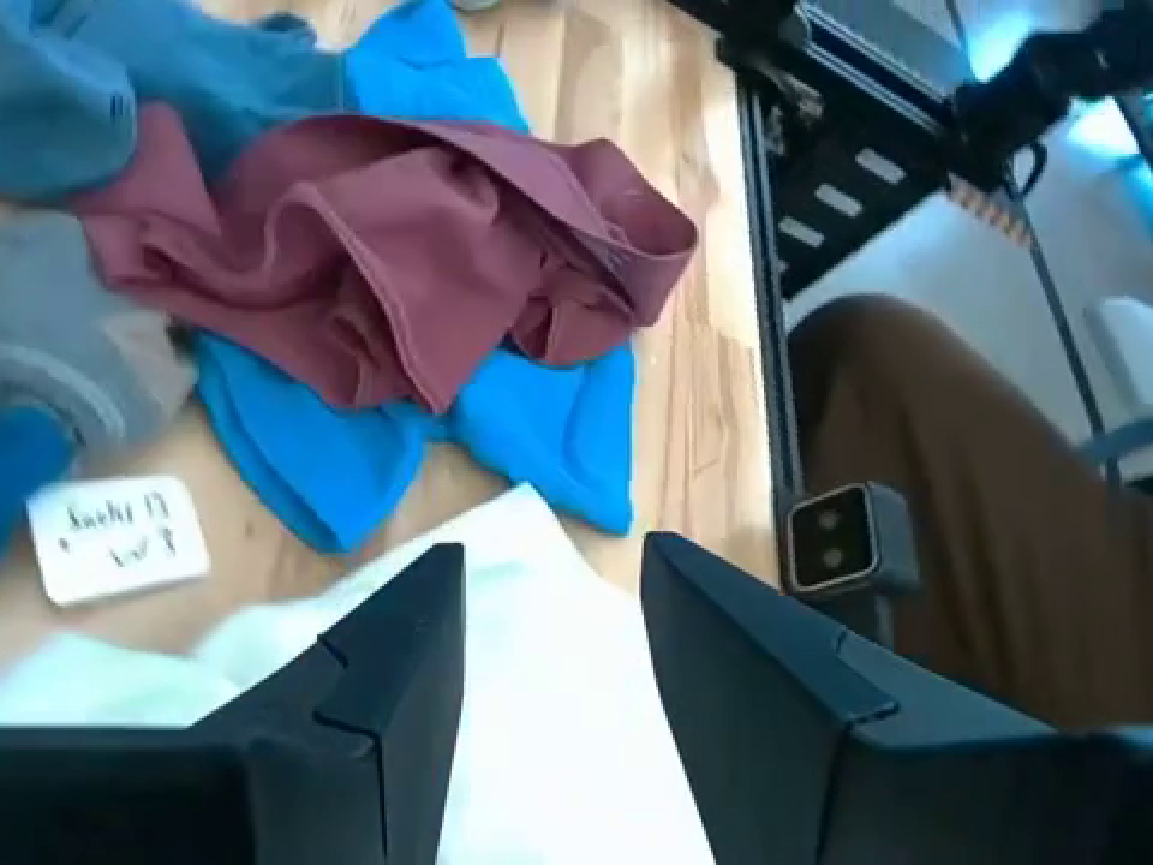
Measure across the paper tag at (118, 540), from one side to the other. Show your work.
True size: about 3.7 cm
Edges: (106, 480), (129, 589)
Apparent size = sqrt((129 - 106)^2 + (589 - 480)^2) = 111 px
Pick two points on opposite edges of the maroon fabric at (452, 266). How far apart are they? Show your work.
True size: about 23.1 cm
Edges: (94, 248), (675, 278)
Apparent size = sqrt((675 - 94)^2 + (278 - 248)^2) = 582 px
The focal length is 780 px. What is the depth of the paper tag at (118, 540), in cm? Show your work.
Distance = focal length * true size / apparent size = 780 * 3.7 / 111 = 26.0 cm
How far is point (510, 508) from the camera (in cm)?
31.5
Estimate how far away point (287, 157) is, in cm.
28.2
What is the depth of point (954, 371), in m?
0.685
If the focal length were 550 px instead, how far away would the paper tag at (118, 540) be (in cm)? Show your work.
Distance = focal length * true size / apparent size = 550 * 3.7 / 111 = 18.3 cm
